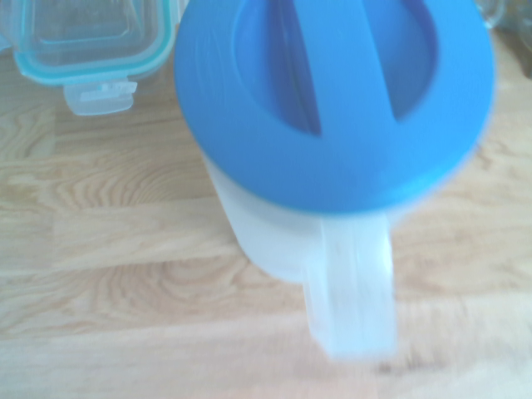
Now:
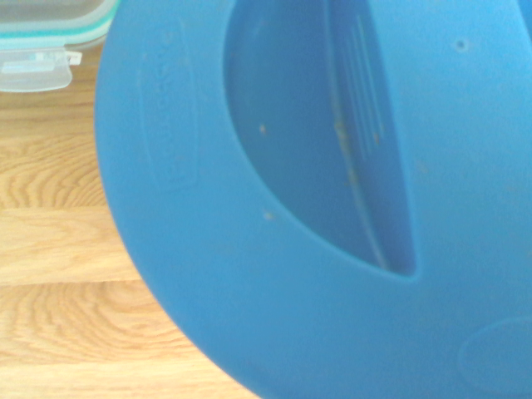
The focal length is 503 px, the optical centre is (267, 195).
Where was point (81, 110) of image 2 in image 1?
[137, 128]
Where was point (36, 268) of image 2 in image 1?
[111, 254]
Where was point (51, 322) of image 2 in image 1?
[125, 296]
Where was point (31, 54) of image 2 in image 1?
[99, 86]
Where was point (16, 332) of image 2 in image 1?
[97, 306]
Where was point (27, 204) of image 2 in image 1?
[100, 205]
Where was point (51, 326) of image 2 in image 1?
[125, 299]
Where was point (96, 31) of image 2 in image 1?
[149, 65]
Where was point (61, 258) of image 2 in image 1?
[129, 245]
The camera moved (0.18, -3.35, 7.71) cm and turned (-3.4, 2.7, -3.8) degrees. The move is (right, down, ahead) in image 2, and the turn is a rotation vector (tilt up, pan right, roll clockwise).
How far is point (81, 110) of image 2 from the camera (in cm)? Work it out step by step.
In image 1: (137, 128)
Lens distortion: small
Corrected for the turn = (137, 128) rotated by (3.4, -2.7, 3.8) degrees = (116, 87)
Disparity in x = 116 - 81 = 35 px
Pixels from centre = 116 - 267 = -151 px
Depth = (focal length · move right - pixels from centre · move ahead) / disparity = (503 · 0.18 - (-151) · 7.71) / 35 = (90.54 - (-1164.21)) / 35 = 1254.75 / 35 = 35.9 cm
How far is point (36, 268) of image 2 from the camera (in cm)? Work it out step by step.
In image 1: (111, 254)
Lens distortion: small
Corrected for the turn = (111, 254) rotated by (3.4, -2.7, 3.8) degrees = (83, 213)
Disparity in y = 213 - 268 = -55 px
Pixels from centre = 213 - 195 = 18 px
Depth = (focal length · move down - pixels from centre · move ahead) / disparity = (503 · (-3.35) - 18 · 7.71) / (-55) = (-1685.05 - 138.78) / (-55) = -1823.83 / (-55) = 33.2 cm
